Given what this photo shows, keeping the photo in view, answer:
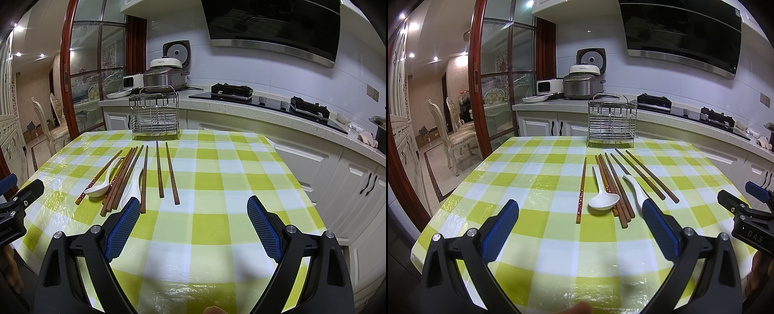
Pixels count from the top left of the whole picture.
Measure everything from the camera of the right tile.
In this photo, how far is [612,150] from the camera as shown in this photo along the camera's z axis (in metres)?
0.471

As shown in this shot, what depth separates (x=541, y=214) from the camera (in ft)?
0.791

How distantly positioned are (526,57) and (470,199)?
1329 mm

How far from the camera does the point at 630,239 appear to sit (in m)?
0.194

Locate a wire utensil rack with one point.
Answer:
[611,124]

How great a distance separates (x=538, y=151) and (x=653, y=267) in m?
0.431

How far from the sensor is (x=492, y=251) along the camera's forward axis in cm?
6.3

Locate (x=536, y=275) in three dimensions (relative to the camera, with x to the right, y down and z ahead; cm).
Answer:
(-5.7, 15.2, 14.4)

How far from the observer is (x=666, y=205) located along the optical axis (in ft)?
0.818

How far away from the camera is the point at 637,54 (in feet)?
2.756

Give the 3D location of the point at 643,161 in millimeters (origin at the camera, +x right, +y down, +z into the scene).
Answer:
(182, 6, 405)

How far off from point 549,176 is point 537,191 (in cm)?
5.7

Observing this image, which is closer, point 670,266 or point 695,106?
point 670,266

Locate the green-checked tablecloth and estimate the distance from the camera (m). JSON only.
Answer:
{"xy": [543, 183], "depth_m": 0.322}

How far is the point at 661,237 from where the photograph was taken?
74mm

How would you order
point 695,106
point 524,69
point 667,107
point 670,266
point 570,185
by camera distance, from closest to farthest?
1. point 670,266
2. point 570,185
3. point 667,107
4. point 695,106
5. point 524,69

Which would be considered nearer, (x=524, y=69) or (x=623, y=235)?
(x=623, y=235)

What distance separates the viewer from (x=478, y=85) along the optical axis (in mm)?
749

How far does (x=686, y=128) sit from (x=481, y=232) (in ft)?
2.312
